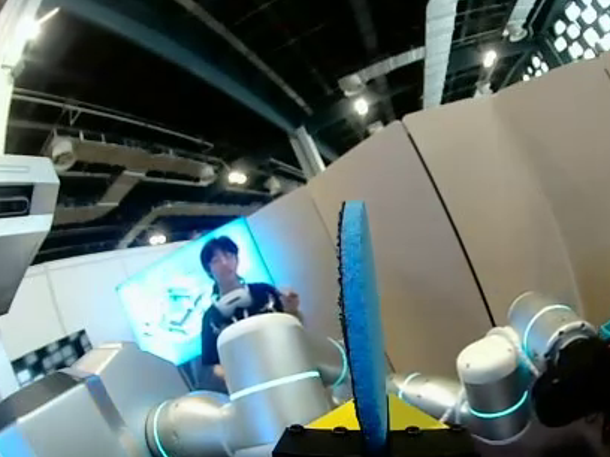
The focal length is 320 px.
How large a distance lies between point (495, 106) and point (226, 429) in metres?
1.991

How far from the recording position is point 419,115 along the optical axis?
157.9 centimetres

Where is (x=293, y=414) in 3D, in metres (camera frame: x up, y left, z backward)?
(-0.206, 0.022, -0.312)

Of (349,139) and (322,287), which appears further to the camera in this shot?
(349,139)

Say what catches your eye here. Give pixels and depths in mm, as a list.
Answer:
- insole [361, 347]: 77 mm

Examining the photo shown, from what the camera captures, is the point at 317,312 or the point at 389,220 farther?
the point at 317,312

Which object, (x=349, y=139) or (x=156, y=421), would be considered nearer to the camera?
(x=156, y=421)

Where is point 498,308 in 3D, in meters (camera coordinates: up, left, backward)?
(-0.417, -1.045, -1.436)

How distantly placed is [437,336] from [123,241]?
535.1cm

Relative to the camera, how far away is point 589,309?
1.324 m

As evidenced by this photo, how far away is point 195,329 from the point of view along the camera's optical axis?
1.826m

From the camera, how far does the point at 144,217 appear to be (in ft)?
16.870

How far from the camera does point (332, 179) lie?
196.5 centimetres

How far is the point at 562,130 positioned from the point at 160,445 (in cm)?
217.1

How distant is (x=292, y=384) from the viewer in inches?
13.04

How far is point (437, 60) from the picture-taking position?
4351 mm

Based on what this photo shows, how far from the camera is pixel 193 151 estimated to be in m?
5.076

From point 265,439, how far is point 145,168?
5.069 meters
